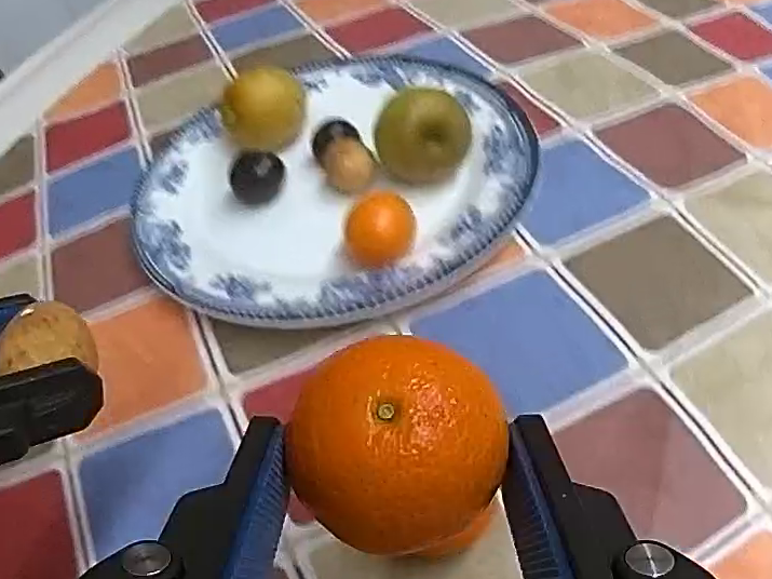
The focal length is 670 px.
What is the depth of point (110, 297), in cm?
31.5
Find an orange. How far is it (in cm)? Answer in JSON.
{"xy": [394, 444], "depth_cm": 10.5}
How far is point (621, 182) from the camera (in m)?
0.330
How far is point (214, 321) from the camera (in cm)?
29.5
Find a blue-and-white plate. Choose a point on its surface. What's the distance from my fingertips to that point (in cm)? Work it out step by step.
Where the fingertips would meet: at (400, 438), depth ≈ 12.9 cm
Blue-and-white plate: at (274, 264), depth ≈ 31.2 cm
Ahead = object depth - fingertip depth = 31.2 - 12.9 = 18.3 cm
Right of the fingertips ≈ -5.8 cm
Down from the fingertips ≈ -3.2 cm
Distance = √(ahead² + right² + down²) = √(18.3² + (-5.8)² + (-3.2)²) = 19.5 cm
